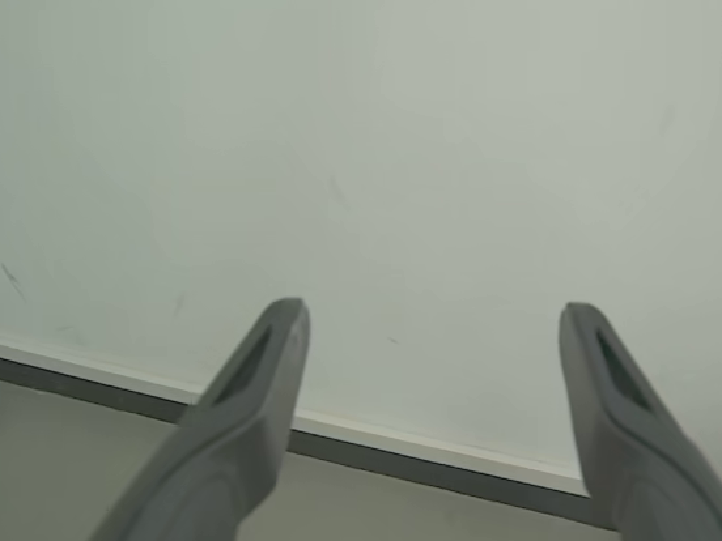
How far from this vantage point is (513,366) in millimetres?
699

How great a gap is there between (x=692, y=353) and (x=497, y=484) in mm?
288

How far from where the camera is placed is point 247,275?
782 millimetres

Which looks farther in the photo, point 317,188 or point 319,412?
point 319,412

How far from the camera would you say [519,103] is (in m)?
0.59

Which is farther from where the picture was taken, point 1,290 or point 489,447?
point 1,290

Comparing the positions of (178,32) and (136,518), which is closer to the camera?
(136,518)

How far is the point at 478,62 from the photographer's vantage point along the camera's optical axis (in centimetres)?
59.1

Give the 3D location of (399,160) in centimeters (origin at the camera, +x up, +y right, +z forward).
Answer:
(11.3, 4.0, 65.6)

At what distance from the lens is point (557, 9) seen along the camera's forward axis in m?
0.55

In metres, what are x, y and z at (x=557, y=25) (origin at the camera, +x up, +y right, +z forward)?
(0.218, 0.174, 0.552)

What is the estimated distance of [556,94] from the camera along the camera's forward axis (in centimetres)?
57.4

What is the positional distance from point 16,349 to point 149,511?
3.350 ft

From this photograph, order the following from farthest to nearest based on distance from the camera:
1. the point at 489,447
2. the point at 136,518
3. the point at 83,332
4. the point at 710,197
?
the point at 83,332 → the point at 489,447 → the point at 710,197 → the point at 136,518

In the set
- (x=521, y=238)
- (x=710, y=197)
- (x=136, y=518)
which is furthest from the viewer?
(x=521, y=238)

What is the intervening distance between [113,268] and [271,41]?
373 millimetres

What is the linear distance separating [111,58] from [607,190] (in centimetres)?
54.8

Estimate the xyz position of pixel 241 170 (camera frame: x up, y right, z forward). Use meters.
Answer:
(0.110, -0.130, 0.730)

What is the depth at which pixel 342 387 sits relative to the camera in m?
0.80

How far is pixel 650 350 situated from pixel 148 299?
61.2cm

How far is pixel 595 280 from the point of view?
62.5cm

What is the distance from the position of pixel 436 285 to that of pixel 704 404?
31.2cm

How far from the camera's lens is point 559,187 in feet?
1.98
